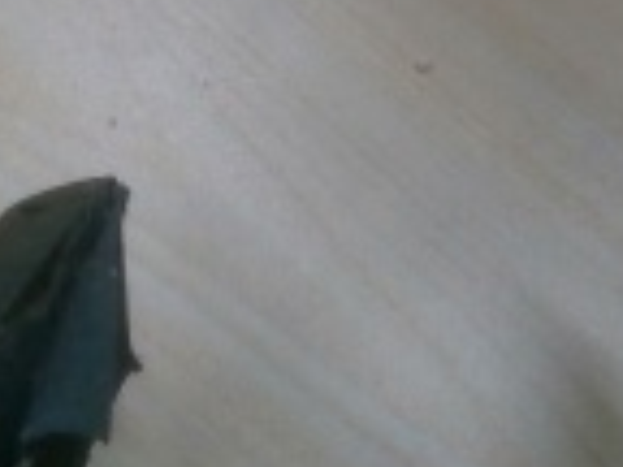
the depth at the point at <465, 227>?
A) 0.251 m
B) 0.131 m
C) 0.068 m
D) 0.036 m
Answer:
B) 0.131 m
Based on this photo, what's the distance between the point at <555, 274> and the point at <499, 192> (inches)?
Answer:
0.5 in.
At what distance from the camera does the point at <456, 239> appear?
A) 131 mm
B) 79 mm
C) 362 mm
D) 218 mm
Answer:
A) 131 mm
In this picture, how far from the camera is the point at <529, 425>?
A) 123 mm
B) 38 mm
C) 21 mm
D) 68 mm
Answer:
A) 123 mm
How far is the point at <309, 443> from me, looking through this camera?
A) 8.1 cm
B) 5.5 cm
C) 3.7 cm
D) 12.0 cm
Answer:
D) 12.0 cm
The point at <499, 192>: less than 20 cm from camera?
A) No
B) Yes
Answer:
B) Yes
